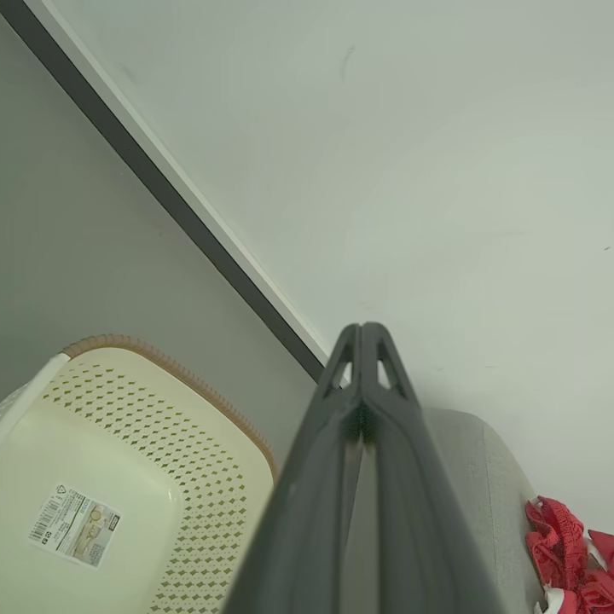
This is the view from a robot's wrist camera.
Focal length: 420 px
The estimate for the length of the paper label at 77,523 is 8.0 cm.
